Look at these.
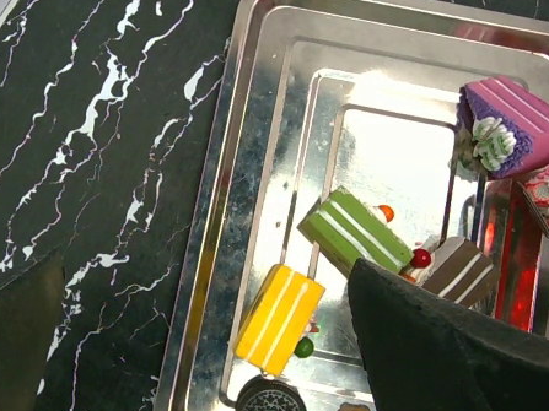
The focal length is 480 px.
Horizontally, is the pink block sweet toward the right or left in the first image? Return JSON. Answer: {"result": "right"}
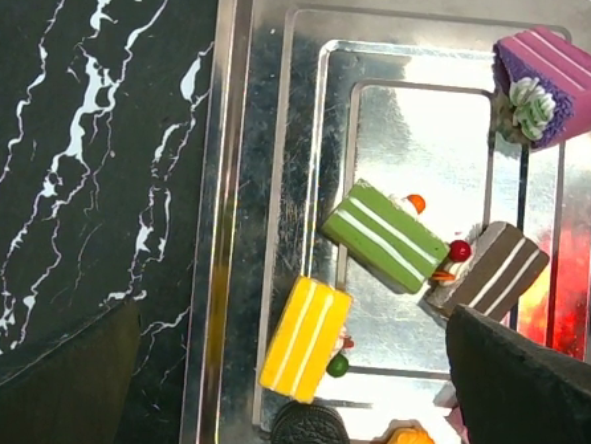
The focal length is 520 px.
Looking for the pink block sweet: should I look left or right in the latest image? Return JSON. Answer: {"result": "right"}
